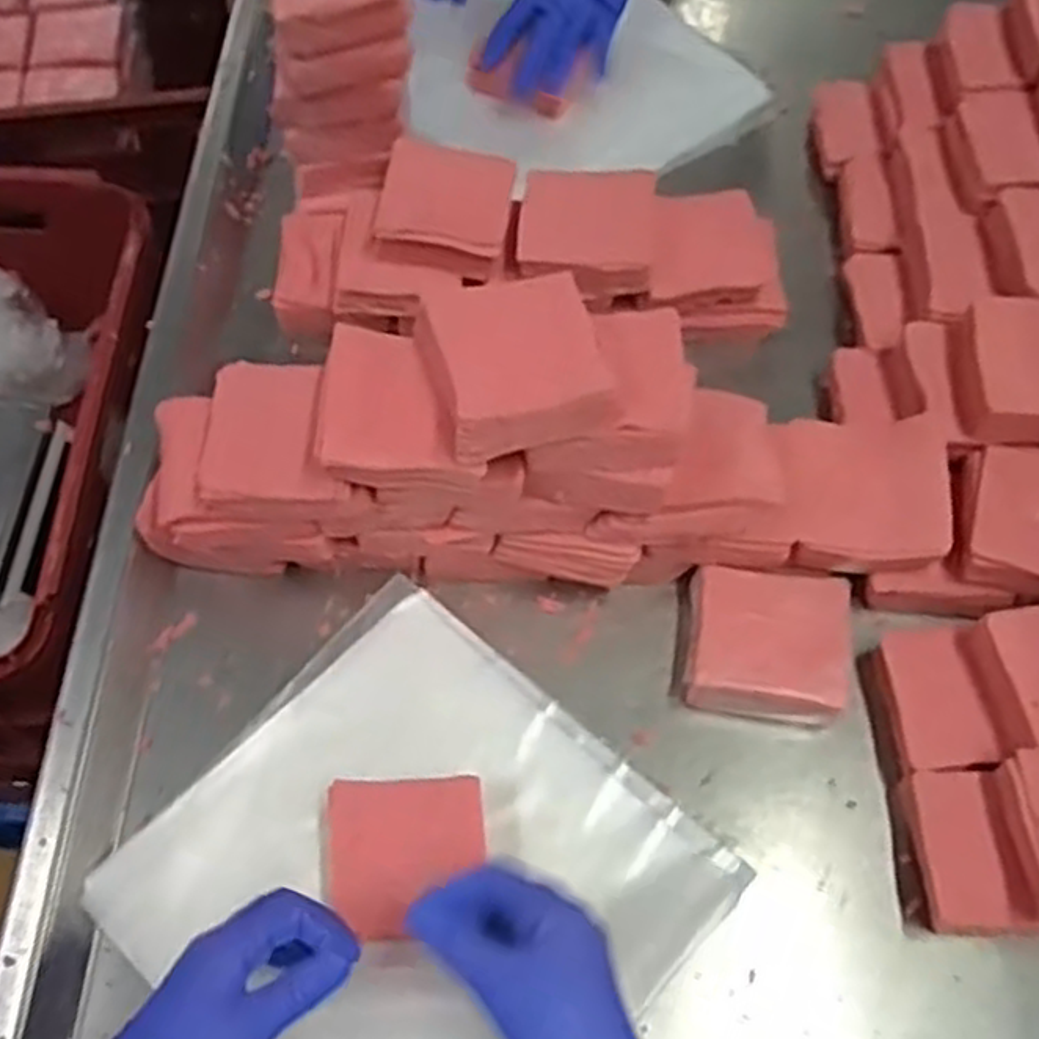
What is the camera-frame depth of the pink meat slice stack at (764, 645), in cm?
63.2
